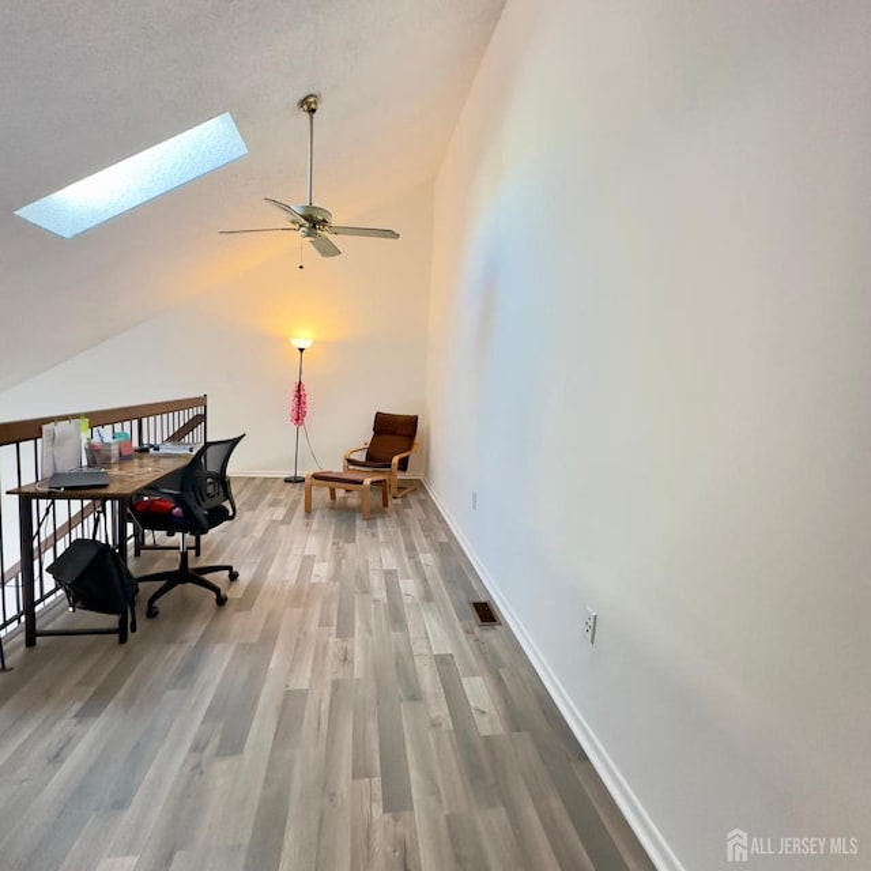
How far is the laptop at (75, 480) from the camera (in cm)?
228.1
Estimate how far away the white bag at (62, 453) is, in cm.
248.6
